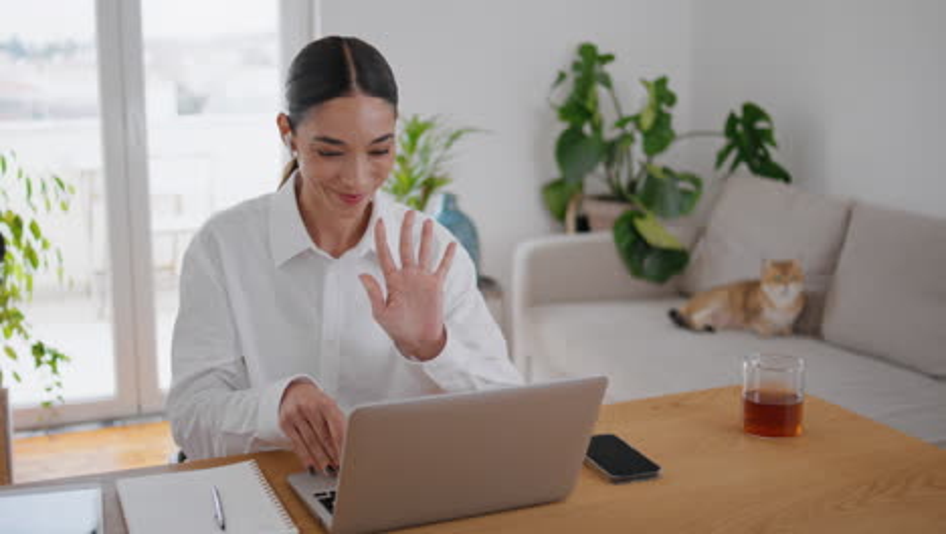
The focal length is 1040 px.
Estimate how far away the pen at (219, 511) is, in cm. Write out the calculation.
Opposite edges: (213, 486), (222, 531)
Real size across the view ≈ 5.3 cm
Size in the image = √((222 − 213)² + (531 − 486)²) = 46 px
Distance = focal length × real size / size in the image = 1040 × 5.3 / 46 = 119.8 cm
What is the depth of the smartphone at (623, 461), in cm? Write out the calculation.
Opposite edges: (593, 435), (654, 478)
Real size across the view ≈ 10.1 cm
Size in the image = √((654 − 593)² + (478 − 435)²) = 75 px
Distance = focal length × real size / size in the image = 1040 × 10.1 / 75 = 140.1 cm
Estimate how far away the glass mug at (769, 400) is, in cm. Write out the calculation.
Opposite edges: (773, 353), (773, 437)
Real size across the view ≈ 12.3 cm
Size in the image = 437 − 353 = 84 px
Distance = focal length × real size / size in the image = 1040 × 12.3 / 84 = 152.3 cm
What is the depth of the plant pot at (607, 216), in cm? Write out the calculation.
Opposite edges: (581, 207), (630, 207)
Real size across the view ≈ 18.6 cm
Size in the image = 630 − 581 = 49 px
Distance = focal length × real size / size in the image = 1040 × 18.6 / 49 = 394.8 cm
